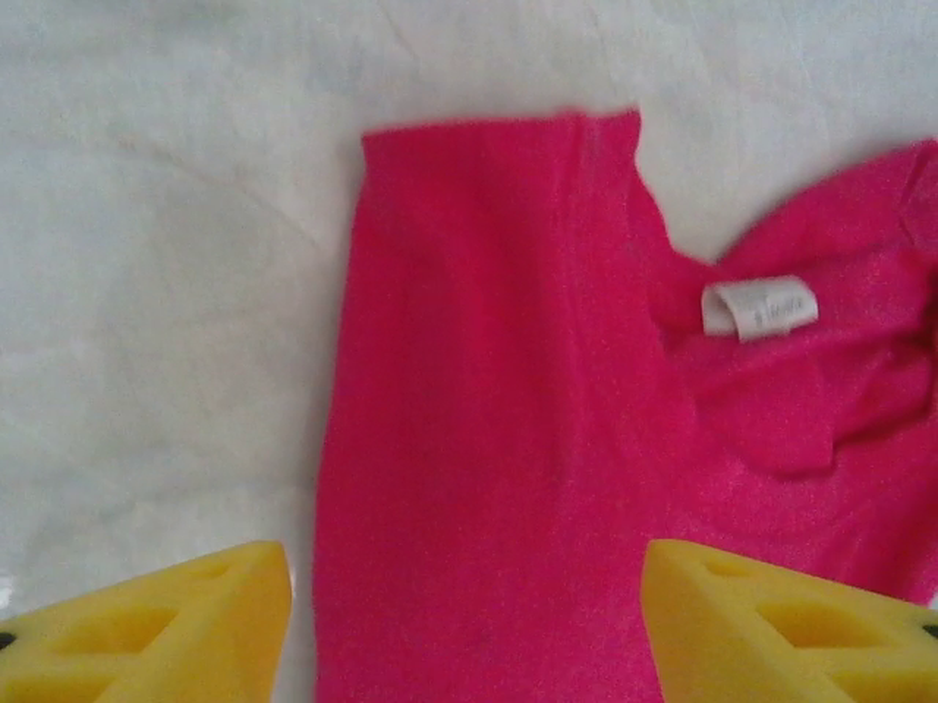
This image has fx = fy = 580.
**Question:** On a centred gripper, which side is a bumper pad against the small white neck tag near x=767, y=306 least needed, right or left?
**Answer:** left

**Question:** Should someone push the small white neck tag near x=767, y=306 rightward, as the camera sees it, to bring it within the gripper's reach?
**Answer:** no

